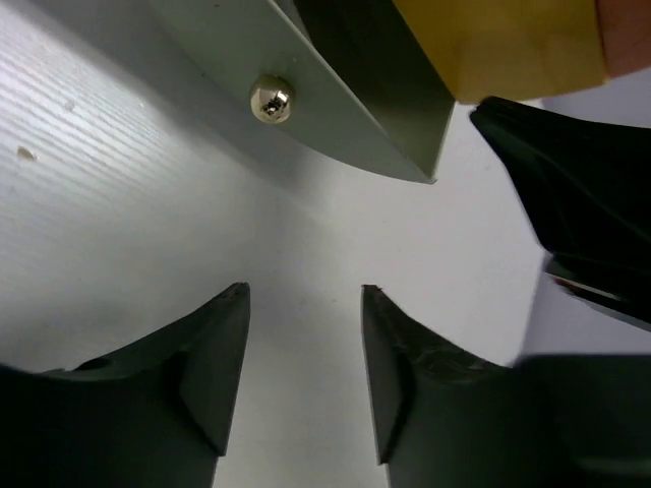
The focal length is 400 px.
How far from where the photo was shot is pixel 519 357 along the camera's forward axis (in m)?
0.793

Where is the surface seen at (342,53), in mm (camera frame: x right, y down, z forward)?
(17, -132, 269)

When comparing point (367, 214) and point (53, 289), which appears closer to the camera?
point (53, 289)

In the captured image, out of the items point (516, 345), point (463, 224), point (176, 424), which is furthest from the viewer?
point (516, 345)

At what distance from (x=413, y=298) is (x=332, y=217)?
171 millimetres

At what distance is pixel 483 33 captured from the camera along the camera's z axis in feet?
0.633

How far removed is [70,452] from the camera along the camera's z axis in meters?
0.049

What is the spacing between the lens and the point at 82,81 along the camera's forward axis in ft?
0.607

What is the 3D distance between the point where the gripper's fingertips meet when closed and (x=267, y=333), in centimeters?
15.1

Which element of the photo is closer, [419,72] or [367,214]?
[419,72]

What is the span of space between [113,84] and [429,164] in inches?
7.09

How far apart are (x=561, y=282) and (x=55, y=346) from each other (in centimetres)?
24.1

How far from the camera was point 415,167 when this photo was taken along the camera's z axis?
230 millimetres

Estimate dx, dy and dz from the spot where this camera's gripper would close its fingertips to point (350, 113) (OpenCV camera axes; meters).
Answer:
(0.021, -0.082, 0.045)

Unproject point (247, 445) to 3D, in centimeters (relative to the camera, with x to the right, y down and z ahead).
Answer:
(-5.1, 14.5, 29.0)

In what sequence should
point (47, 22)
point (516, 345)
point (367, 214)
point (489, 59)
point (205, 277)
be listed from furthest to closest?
1. point (516, 345)
2. point (367, 214)
3. point (205, 277)
4. point (489, 59)
5. point (47, 22)

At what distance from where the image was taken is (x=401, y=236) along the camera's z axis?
16.08 inches

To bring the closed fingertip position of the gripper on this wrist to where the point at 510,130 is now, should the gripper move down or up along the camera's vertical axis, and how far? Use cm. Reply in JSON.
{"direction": "up", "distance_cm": 6.6}

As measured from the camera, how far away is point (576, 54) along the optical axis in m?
0.192

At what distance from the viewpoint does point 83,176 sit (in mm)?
190

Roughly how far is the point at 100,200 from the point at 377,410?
168 millimetres

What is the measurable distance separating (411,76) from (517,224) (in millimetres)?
510

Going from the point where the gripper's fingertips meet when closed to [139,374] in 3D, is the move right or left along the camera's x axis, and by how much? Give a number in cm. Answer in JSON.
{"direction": "left", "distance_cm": 2.4}

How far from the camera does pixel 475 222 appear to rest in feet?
1.786

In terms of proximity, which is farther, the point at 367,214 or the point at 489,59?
the point at 367,214

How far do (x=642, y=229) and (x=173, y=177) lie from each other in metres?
0.212

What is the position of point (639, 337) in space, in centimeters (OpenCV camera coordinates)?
(58.6, 16.3, 72.0)
